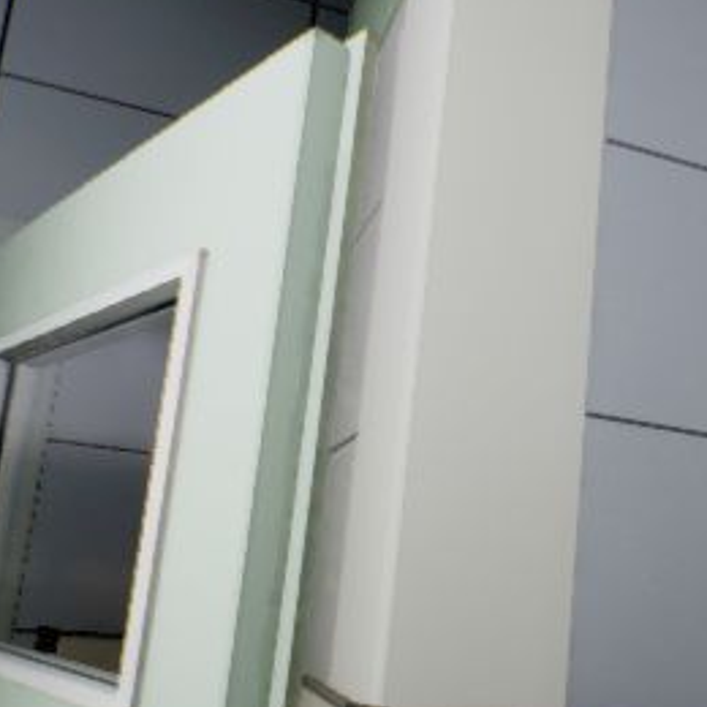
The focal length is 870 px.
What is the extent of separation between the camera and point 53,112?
8.57ft

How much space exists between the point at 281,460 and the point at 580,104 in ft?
2.65

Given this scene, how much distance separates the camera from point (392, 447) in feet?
4.24

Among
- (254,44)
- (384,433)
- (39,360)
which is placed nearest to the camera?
(384,433)

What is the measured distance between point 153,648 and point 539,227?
86cm

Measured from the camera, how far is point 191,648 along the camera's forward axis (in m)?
1.11

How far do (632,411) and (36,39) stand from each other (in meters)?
2.05

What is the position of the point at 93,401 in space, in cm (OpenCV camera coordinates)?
(-68, 14, 244)

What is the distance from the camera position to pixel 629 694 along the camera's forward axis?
4.19 ft

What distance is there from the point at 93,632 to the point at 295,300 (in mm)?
1455

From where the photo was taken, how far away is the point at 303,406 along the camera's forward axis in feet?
3.77

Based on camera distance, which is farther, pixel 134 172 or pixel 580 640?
pixel 134 172

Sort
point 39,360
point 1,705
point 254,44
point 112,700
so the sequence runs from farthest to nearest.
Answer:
point 254,44 > point 39,360 > point 1,705 > point 112,700

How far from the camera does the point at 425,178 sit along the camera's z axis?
1387 mm

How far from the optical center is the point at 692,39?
160cm

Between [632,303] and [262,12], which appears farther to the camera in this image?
[262,12]

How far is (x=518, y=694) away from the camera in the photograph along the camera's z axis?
121 centimetres

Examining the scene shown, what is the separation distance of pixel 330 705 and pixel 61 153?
1838mm

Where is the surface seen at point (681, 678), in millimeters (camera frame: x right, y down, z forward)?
(531, 527, 1302)

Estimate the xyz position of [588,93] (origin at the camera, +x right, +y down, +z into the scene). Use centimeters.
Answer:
(40, -43, 148)

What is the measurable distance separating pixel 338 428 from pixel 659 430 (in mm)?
744

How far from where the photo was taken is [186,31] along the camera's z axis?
9.06ft

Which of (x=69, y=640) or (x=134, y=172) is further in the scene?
(x=69, y=640)
